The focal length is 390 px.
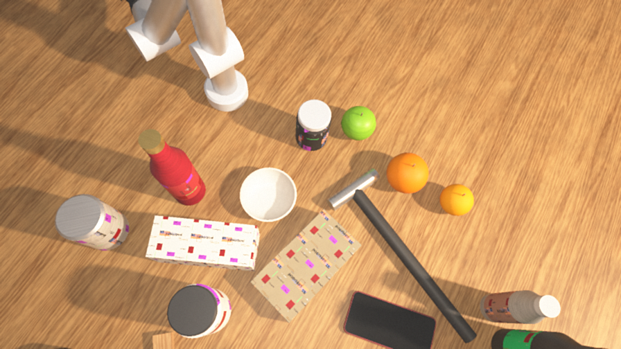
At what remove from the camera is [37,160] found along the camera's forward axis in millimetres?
741

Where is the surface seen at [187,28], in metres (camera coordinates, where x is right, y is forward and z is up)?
(-0.273, 0.863, 0.324)

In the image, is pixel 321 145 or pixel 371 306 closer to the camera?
pixel 371 306

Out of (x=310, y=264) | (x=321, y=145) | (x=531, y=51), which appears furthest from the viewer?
(x=531, y=51)

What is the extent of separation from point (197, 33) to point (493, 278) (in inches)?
26.26

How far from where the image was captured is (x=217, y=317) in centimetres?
55.6

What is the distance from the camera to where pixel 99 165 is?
74.4cm

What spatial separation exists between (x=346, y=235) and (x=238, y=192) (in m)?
0.222

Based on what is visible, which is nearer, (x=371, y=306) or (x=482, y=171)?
(x=371, y=306)

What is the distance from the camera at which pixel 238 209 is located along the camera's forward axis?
73.2 centimetres

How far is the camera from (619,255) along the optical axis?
2.446 ft

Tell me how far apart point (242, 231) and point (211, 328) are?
0.517 ft

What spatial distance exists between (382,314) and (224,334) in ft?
0.894

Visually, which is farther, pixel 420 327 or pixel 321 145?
pixel 321 145

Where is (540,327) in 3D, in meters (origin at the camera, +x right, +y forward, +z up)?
(0.410, 0.692, -0.272)

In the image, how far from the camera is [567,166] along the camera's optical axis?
80.4 cm

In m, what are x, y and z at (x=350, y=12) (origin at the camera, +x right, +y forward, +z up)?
(0.093, 0.906, 0.378)

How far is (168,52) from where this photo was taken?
2.751ft

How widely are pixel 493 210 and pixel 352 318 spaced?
34.7cm

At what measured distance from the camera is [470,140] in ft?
2.658

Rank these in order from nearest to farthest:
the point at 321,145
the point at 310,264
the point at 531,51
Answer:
the point at 310,264 → the point at 321,145 → the point at 531,51

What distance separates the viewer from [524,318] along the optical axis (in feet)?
1.910

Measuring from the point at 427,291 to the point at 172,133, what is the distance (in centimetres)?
56.7
